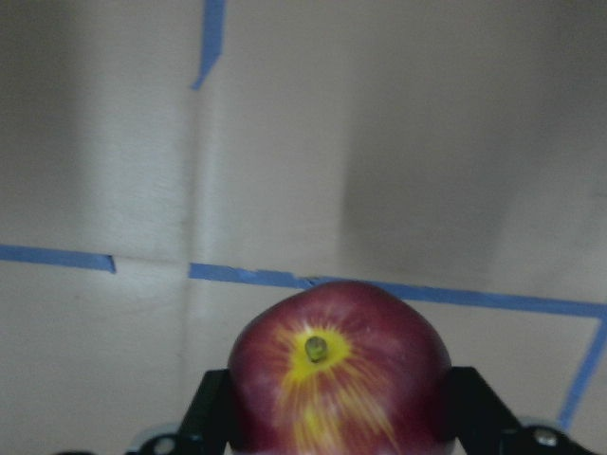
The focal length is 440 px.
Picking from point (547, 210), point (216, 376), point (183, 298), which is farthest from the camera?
point (183, 298)

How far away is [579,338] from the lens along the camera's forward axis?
0.867 ft

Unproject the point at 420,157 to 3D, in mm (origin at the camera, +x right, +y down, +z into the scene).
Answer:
(59, -36, 227)

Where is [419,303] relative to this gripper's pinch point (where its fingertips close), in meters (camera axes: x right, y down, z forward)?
(0.055, -0.013, 0.097)

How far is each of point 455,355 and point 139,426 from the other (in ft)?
0.685

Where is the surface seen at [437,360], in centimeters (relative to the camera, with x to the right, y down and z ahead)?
(4.1, 4.1, 13.6)

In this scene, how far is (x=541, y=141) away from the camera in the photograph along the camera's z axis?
22.4 centimetres

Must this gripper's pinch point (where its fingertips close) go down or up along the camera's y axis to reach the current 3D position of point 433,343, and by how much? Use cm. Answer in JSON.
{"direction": "up", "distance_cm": 2.1}

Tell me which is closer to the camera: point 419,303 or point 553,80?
point 553,80

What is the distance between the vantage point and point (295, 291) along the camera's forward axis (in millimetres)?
255

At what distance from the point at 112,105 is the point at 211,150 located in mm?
53

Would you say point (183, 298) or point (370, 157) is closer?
point (370, 157)

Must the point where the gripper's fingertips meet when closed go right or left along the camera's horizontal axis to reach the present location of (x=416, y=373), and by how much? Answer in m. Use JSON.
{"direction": "right", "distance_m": 0.021}

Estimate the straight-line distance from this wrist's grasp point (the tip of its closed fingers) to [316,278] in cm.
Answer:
9.6

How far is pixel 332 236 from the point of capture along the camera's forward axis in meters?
0.243

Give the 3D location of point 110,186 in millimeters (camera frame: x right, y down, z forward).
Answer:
(-104, -22, 234)

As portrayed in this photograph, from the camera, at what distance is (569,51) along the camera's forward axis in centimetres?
20.9

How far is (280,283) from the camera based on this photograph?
0.253 m

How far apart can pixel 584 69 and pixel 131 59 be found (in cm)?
21.9

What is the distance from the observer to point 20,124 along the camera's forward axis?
224mm

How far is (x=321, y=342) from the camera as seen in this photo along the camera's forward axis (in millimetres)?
135

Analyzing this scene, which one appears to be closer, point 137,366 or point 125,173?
point 125,173

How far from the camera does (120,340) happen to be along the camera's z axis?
0.879ft

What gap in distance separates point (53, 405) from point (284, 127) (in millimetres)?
235

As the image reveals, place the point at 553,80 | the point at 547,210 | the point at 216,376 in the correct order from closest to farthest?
the point at 216,376 < the point at 553,80 < the point at 547,210

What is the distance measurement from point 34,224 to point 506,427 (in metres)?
0.245
